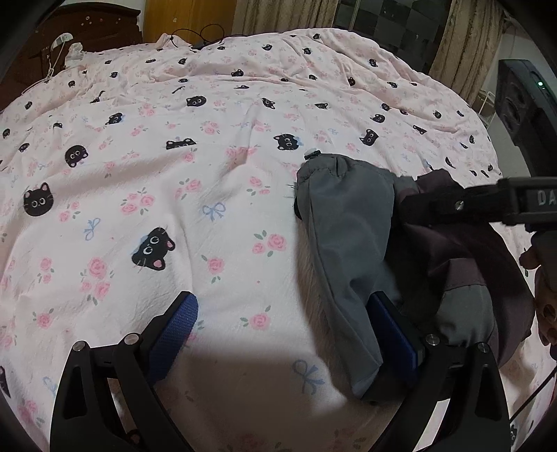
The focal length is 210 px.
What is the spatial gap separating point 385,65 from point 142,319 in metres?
0.795

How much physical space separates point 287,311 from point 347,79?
0.654 meters

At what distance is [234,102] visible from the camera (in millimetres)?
288

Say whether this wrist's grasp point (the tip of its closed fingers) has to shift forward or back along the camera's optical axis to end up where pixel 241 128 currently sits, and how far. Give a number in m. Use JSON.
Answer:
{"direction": "forward", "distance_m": 0.099}

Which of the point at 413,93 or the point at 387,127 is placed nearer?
the point at 387,127

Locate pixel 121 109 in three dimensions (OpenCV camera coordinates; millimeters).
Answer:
(-260, -209, 236)

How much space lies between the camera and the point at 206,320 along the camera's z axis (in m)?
0.092

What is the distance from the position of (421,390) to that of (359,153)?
0.256 meters

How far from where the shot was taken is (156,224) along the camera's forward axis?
0.404 ft

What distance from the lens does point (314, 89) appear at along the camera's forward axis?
0.429m

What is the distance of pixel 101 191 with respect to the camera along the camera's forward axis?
5.00 inches

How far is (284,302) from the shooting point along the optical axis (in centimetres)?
10.6

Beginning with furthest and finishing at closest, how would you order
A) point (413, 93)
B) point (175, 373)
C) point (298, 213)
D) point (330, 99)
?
point (413, 93), point (330, 99), point (298, 213), point (175, 373)

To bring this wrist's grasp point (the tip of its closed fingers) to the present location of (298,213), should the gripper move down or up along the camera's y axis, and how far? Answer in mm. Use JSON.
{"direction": "up", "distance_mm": 50}

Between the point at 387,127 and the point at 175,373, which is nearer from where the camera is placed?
the point at 175,373

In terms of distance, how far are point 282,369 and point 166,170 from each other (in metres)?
0.164

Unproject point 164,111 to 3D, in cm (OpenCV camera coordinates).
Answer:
(-16.4, -17.9, 24.0)

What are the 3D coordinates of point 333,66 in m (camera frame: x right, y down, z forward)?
(0.163, -0.499, 0.471)

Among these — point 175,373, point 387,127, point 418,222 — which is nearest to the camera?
point 175,373

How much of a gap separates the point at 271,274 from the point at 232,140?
0.160 metres

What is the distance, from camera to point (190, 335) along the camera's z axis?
8.6cm

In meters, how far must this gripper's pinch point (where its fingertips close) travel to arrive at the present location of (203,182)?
0.092

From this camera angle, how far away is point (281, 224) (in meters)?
0.139

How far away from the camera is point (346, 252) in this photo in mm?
93

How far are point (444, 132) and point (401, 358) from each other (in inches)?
27.87

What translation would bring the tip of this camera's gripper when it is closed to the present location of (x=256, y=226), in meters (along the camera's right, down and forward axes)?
(-0.014, -0.040, 0.004)

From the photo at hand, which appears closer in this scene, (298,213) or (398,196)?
(398,196)
